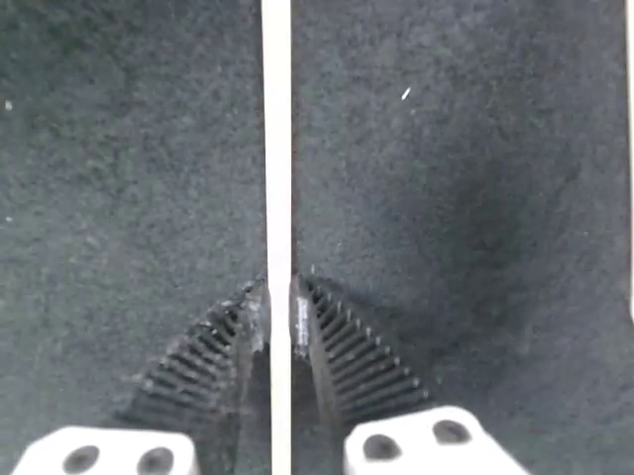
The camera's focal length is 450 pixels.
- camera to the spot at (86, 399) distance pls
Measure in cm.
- around 13.6 cm
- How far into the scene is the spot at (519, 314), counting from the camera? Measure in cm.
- around 14.2 cm
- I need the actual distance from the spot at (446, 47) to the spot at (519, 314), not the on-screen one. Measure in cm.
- around 8.4 cm
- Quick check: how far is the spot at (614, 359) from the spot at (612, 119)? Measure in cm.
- around 8.4 cm
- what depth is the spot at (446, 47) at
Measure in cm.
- around 11.0 cm
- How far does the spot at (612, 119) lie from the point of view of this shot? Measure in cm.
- around 12.3 cm
